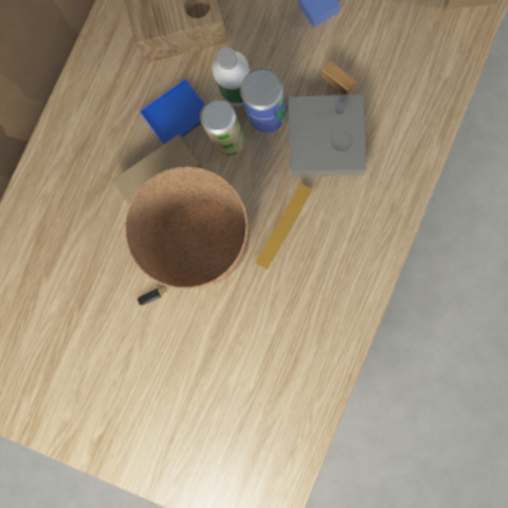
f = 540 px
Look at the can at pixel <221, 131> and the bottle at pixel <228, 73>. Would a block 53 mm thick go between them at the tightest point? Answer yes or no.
no

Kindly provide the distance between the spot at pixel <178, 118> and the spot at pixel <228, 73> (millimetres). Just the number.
153

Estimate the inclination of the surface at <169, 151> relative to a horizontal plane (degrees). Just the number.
0

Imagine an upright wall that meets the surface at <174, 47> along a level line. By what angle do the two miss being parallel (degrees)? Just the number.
0

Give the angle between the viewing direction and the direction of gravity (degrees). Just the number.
7

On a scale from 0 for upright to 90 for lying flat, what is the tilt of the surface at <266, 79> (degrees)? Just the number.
90

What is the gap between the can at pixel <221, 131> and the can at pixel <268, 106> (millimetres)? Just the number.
21

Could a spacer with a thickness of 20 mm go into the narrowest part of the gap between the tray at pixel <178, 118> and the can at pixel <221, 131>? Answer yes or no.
yes

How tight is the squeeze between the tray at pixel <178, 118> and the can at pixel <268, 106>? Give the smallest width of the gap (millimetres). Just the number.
63

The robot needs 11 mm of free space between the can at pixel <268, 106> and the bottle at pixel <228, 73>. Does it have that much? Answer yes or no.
no

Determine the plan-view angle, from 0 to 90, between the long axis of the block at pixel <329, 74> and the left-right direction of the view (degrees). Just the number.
40

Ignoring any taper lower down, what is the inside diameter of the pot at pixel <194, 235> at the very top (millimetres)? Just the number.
174

